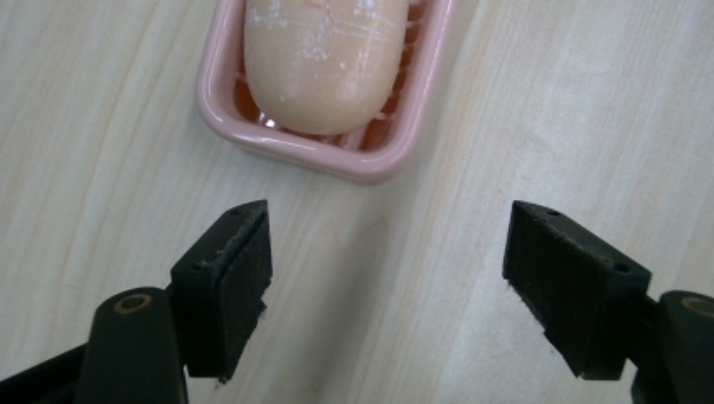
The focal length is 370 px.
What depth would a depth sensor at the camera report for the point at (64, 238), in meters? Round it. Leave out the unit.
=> 0.17
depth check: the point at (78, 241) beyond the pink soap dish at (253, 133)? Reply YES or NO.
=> YES
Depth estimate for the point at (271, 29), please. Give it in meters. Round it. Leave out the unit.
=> 0.12
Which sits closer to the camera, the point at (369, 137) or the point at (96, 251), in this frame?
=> point at (369, 137)
